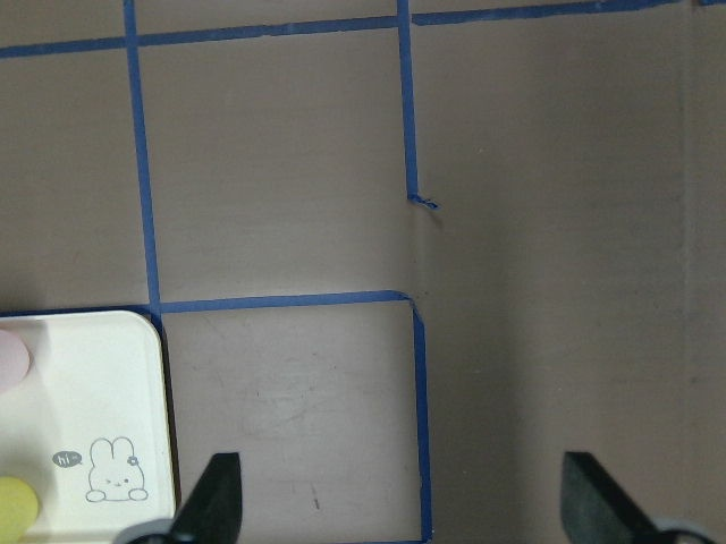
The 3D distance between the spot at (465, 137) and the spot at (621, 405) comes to 11.1 in.
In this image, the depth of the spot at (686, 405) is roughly 18.8 in.
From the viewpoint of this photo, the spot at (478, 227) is 18.5 in away.
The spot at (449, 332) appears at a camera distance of 18.8 in.
